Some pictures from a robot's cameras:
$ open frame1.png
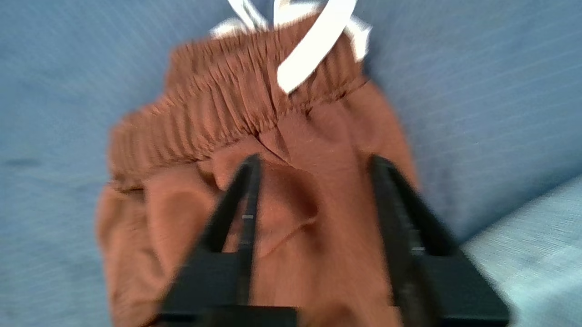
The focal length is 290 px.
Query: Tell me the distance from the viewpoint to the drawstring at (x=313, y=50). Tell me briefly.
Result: 4.8 in, roughly.
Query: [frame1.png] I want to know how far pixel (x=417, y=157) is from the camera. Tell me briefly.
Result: Estimated at 6.7 in.
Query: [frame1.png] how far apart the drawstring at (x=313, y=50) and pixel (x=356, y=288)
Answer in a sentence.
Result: I get 4.1 in.
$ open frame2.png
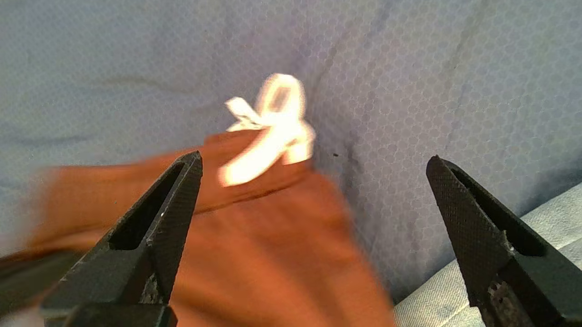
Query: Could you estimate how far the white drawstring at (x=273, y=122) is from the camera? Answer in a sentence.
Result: It's 9.5 in away.
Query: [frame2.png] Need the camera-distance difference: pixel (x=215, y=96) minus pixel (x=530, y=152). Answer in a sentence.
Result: It's 1.9 in farther away.
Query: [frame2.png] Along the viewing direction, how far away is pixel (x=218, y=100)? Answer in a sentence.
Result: Its depth is about 10.1 in.
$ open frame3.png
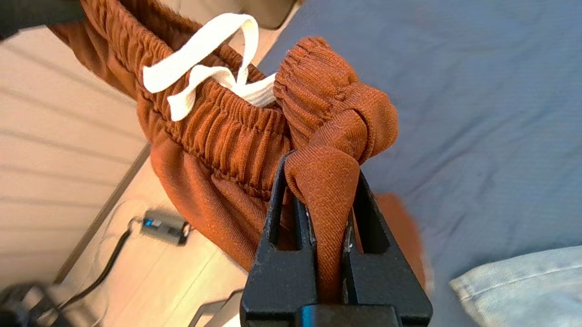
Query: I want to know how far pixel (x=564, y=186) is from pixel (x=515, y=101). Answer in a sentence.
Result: That's roughly 5.1 in.
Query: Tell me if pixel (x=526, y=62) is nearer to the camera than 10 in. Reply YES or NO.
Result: NO
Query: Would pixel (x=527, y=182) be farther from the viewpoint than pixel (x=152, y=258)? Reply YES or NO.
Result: NO
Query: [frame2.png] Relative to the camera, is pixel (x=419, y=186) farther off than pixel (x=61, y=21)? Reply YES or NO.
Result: NO
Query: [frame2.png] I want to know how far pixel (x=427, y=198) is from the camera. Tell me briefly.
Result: 8.7 in or so.
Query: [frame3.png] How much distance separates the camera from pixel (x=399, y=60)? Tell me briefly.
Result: Approximately 18.7 in.
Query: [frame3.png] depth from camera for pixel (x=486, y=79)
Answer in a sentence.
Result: Pixel (x=486, y=79) sits about 16.9 in away.
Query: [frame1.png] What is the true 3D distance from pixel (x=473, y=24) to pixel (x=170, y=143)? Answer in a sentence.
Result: That's roughly 6.7 in.
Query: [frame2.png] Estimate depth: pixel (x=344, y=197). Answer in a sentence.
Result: It's about 9.4 in away.
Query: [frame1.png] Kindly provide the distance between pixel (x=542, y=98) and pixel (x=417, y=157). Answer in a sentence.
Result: They're about 2.7 in apart.
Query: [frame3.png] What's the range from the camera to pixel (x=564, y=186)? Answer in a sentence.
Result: Its depth is about 14.8 in.
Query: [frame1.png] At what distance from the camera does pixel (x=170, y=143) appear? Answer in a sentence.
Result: Pixel (x=170, y=143) sits about 5.7 in away.
